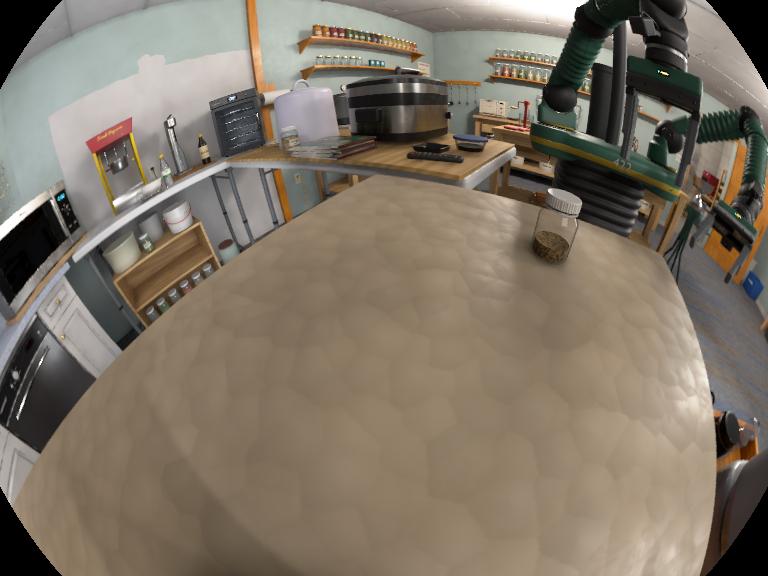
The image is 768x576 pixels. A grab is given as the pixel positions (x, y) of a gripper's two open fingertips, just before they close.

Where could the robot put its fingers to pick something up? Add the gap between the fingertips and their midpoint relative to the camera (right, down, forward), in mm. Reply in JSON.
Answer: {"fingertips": [[526, 241], [571, 260]], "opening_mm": 77, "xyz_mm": [249, -56, 335]}

